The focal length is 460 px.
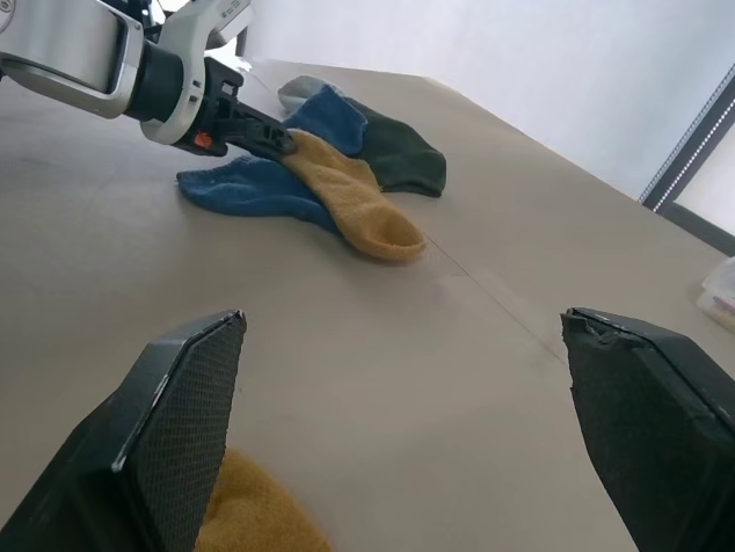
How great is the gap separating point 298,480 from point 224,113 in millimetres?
253

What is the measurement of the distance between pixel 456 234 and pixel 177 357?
0.363 meters

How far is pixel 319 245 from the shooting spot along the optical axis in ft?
1.118

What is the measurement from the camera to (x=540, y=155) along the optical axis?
0.693 metres

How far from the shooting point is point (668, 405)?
6.6 centimetres

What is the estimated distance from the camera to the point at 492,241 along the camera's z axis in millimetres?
424

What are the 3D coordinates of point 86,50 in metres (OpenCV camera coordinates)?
(-0.158, -0.127, 0.253)

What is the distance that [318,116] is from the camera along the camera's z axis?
1.519 ft

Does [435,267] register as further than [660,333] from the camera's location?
Yes

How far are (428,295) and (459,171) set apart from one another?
26.1cm

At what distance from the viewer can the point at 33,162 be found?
32.1 centimetres

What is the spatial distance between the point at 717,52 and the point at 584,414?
87.6 cm

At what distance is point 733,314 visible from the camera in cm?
41.6

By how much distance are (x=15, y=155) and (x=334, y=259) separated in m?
0.240

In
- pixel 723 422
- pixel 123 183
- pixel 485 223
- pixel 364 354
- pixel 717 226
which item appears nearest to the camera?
pixel 723 422

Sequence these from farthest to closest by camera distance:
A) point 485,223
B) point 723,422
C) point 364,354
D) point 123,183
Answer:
point 485,223 > point 123,183 > point 364,354 > point 723,422

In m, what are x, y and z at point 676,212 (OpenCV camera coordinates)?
(0.516, -0.106, 0.765)

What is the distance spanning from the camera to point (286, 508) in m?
0.176

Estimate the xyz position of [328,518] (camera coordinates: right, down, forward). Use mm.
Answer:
(-16, 100, 188)

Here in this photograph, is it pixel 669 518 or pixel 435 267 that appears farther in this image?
pixel 435 267

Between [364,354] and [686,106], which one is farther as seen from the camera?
[686,106]

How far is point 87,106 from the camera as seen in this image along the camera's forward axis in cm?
27.0
